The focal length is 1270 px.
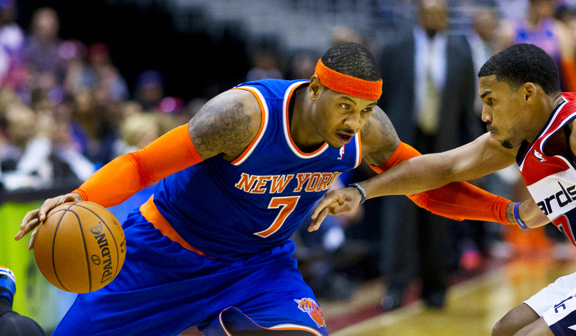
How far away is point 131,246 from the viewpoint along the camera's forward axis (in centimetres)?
677

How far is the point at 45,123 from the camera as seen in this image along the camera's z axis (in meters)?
12.5

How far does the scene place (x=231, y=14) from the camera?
25984 millimetres

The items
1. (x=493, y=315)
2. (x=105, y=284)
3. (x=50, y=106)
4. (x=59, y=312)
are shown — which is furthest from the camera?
(x=50, y=106)

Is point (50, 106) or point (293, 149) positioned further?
point (50, 106)

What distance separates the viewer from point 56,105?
14.7m

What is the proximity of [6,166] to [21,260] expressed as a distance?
1.74 m

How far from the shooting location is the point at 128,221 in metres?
7.14

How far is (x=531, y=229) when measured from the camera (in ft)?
61.5

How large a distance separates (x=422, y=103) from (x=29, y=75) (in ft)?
17.7

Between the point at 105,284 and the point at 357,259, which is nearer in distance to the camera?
the point at 105,284

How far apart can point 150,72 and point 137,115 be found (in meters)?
7.98

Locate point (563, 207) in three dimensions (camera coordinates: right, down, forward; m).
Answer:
(1.28, 0.19, 5.90)

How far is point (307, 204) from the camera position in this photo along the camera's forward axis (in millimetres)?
6840

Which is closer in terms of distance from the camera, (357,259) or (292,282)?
(292,282)

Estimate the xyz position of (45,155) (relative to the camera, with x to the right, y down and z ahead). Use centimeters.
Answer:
(-231, -12, 1209)

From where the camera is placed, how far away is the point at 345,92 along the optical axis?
19.6 feet

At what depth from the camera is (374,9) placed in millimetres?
25641

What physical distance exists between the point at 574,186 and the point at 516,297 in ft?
25.0

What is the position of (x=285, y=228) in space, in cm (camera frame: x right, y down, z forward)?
(-1, 33, 693)

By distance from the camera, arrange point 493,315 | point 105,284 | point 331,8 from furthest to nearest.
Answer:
point 331,8, point 493,315, point 105,284

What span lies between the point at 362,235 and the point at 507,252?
4.39 m

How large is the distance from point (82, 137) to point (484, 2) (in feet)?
41.8
